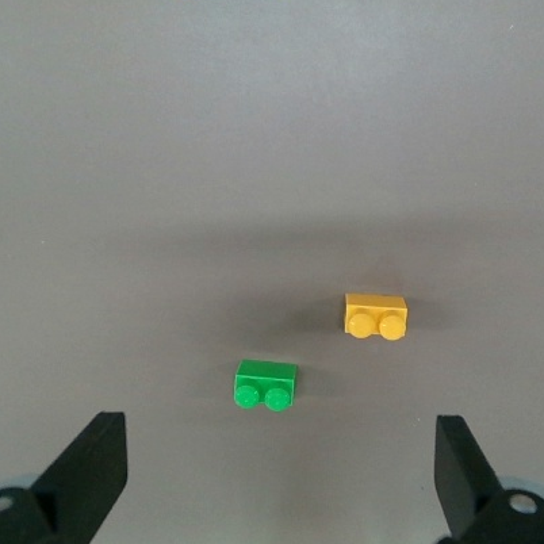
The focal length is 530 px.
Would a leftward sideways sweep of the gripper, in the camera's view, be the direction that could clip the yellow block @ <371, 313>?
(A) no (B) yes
A
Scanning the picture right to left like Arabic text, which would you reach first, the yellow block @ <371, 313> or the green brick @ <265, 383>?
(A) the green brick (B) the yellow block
B
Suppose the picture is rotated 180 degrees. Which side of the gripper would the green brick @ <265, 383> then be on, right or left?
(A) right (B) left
A
